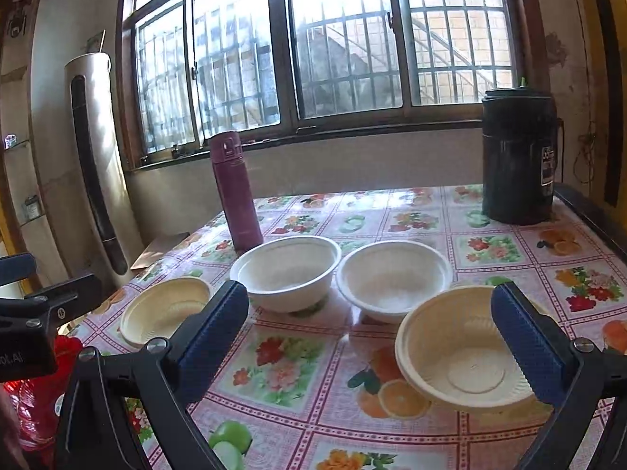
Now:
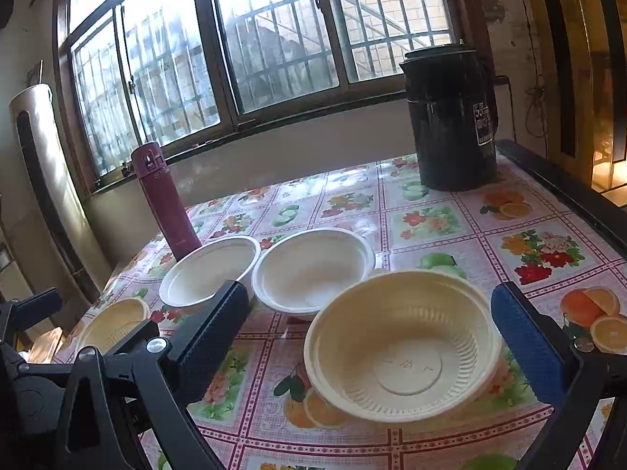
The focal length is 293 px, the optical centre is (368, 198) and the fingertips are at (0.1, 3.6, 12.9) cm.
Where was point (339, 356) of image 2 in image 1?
[418, 355]
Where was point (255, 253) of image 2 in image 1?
[336, 254]
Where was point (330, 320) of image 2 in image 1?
[417, 322]
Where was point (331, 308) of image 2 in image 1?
[418, 311]
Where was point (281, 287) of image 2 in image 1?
[360, 288]
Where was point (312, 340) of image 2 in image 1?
[403, 336]
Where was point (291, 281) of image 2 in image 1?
[368, 285]
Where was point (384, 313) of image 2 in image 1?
[461, 321]
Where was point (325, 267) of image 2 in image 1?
[401, 275]
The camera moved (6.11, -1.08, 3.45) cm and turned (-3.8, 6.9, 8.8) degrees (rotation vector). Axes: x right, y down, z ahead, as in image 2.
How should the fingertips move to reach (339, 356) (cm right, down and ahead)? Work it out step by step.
In image 1: (418, 355)
Lens distortion: too large to triangulate
Depth by eye ≈ 21.9 cm
Right of the camera ≈ -2.5 cm
Down from the camera ≈ 13.3 cm
Offset = (right, down, depth) − fingertips = (-2.5, 13.3, 21.9) − (0.1, 3.6, 12.9) = (-2.6, 9.7, 9.0) cm
Would the fingertips close on that exact spot? no
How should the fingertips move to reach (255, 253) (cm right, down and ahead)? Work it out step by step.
In image 1: (336, 254)
Lens distortion: too large to triangulate
Depth by eye ≈ 34.9 cm
Right of the camera ≈ -14.4 cm
Down from the camera ≈ 7.1 cm
Offset = (right, down, depth) − fingertips = (-14.4, 7.1, 34.9) − (0.1, 3.6, 12.9) = (-14.5, 3.5, 22.0) cm
Would the fingertips close on that exact spot? no
